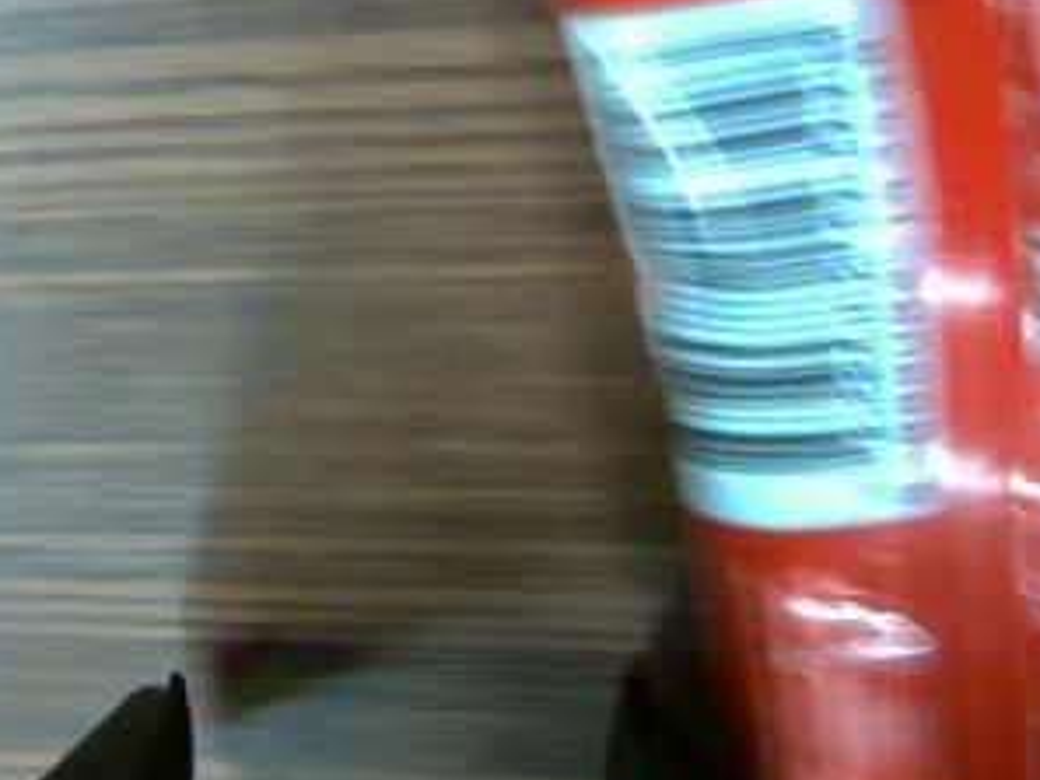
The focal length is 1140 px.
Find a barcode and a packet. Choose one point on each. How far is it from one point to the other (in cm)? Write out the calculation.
Barcode: at (747, 89), depth ≈ 6.6 cm
Packet: at (887, 120), depth ≈ 6.5 cm
Offset across the image ≈ 0.8 cm
Depth offset = 6.6 - 6.5 = 0.1 cm
Total distance = sqrt(offset across the image^2 + depth offset^2) = sqrt(0.8^2 + 0.1^2) = 0.8 cm
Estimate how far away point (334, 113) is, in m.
0.078
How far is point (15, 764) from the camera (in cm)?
10.9
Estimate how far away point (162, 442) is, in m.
0.091
